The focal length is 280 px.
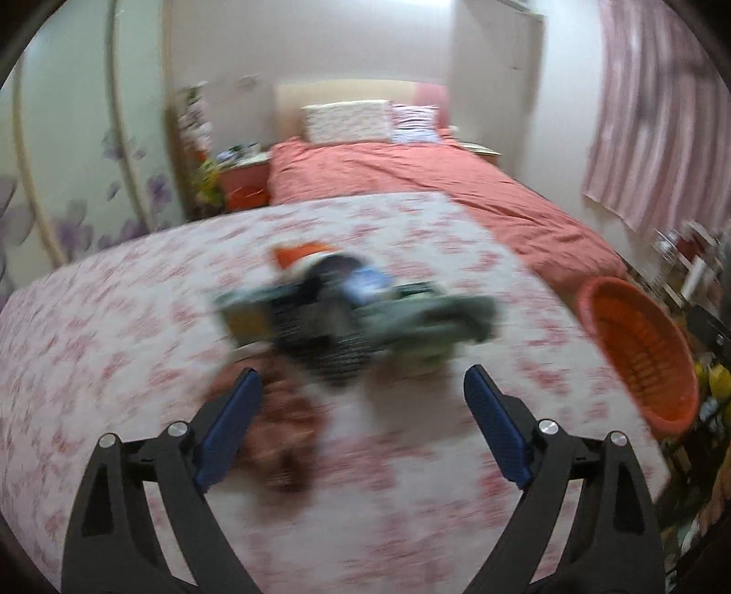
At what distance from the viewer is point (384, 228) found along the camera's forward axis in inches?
14.90

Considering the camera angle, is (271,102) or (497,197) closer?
(497,197)

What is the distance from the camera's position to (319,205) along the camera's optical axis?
0.44 m

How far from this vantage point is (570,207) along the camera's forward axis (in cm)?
212.2

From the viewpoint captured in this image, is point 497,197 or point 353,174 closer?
point 497,197

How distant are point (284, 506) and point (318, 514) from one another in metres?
0.02

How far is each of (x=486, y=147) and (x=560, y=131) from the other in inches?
33.46

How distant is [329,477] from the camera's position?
0.491ft

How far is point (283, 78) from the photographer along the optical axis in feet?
5.29

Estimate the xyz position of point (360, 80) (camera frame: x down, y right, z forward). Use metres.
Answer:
(-1.727, -0.029, 1.727)

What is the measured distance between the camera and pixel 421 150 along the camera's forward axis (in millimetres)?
1759

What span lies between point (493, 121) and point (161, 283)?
3.09m

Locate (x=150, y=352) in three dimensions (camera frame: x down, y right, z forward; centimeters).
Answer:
(5.2, -20.7, 21.3)

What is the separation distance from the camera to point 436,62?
1757 mm

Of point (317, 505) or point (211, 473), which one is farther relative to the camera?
point (317, 505)

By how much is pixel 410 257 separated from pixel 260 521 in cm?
29.8

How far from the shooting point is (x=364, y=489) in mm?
144
